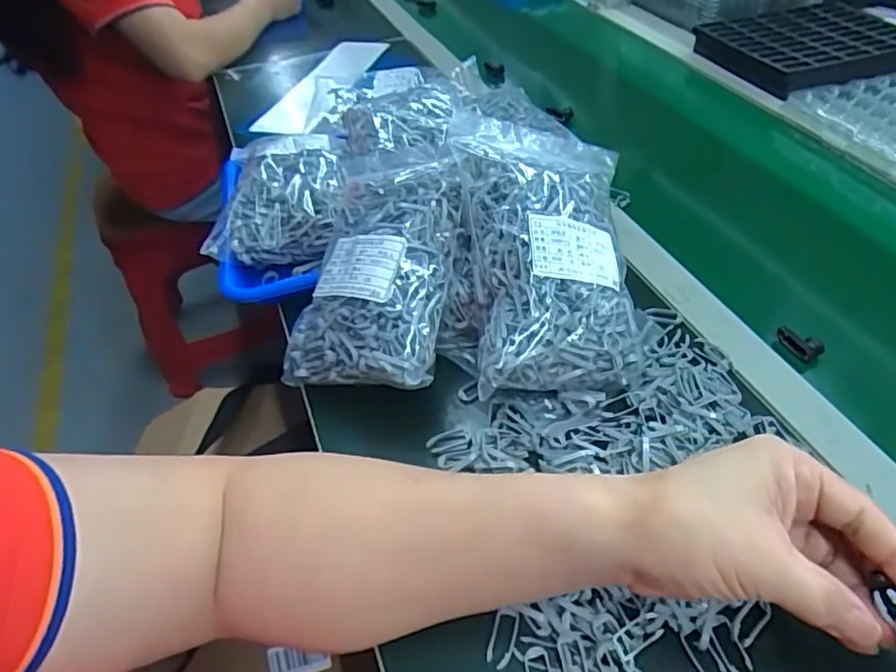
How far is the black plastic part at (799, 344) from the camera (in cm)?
49.0
